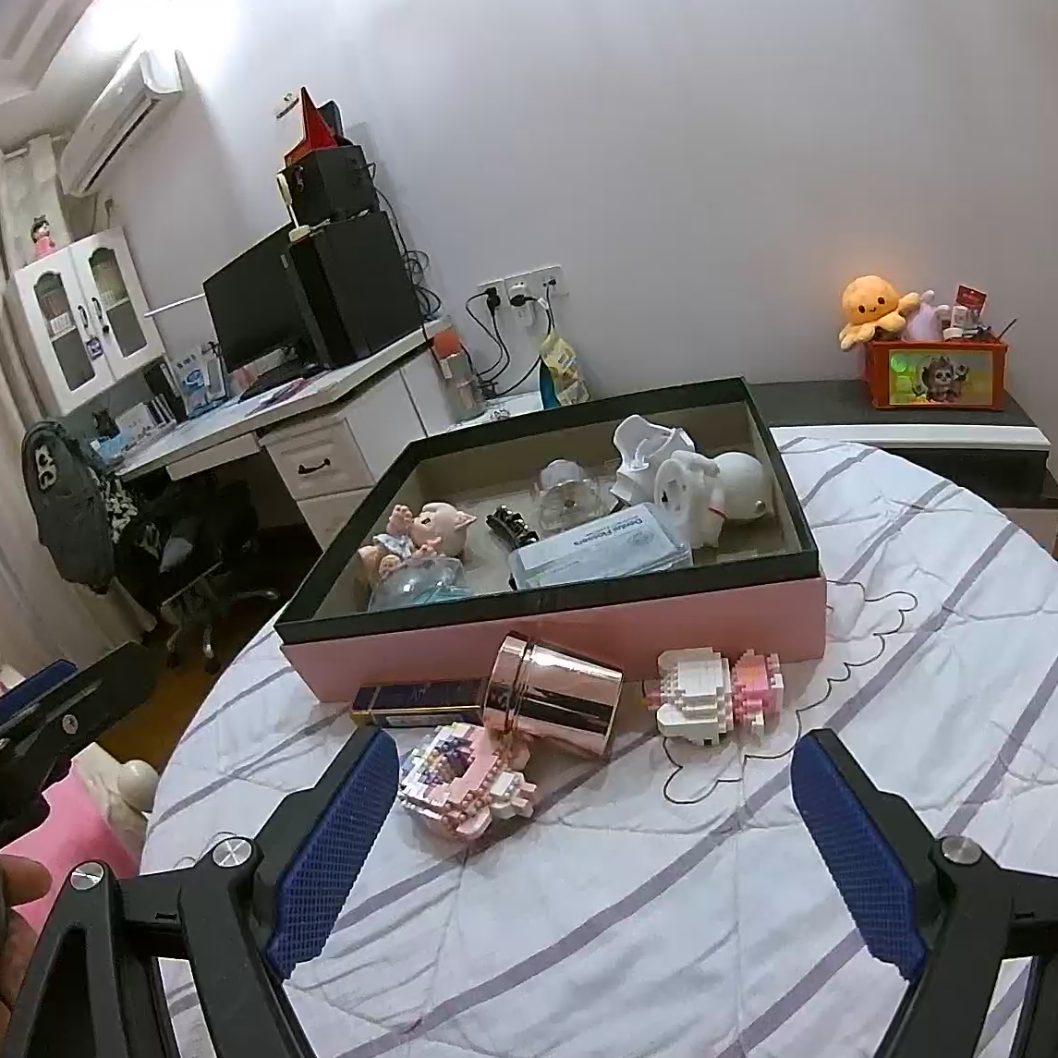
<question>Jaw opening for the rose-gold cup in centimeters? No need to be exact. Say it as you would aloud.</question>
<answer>Four centimetres.</answer>
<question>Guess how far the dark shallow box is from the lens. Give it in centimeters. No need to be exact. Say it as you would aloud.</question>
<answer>Twenty-three centimetres.</answer>
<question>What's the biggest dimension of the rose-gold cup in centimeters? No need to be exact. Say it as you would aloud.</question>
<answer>Five centimetres.</answer>
